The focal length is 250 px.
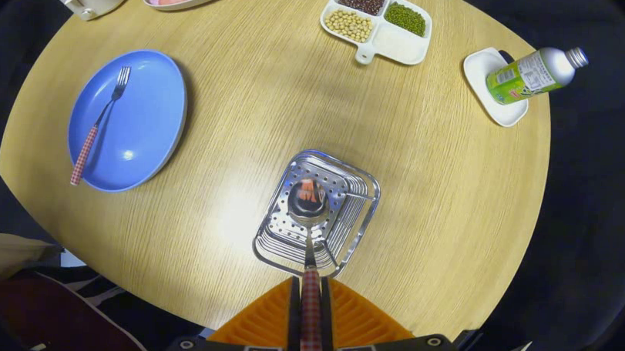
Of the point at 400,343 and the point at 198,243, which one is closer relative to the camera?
the point at 400,343

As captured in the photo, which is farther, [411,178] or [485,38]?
[485,38]

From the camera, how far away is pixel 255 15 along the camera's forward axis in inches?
11.17

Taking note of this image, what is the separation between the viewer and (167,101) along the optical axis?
0.259 metres

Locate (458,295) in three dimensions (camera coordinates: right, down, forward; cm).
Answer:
(22.0, 20.6, 29.0)

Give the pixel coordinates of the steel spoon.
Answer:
(308, 214)

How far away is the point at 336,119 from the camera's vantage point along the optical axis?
28.8cm

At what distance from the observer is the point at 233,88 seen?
0.279 metres

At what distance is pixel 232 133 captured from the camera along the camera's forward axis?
0.908 ft

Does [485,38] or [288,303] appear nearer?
[288,303]

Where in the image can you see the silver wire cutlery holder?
(351, 218)

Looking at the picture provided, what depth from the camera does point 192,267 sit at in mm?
263

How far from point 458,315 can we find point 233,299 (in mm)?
340

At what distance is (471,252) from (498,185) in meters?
0.119

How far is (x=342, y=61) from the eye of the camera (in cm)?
29.1

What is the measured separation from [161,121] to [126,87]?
9.3 centimetres

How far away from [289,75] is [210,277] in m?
0.298

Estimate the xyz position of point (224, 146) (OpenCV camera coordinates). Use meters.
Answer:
(-0.100, -0.038, 0.275)

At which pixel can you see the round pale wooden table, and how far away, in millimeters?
[273, 121], 282 millimeters

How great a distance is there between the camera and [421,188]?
29.1cm

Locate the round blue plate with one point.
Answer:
(139, 136)
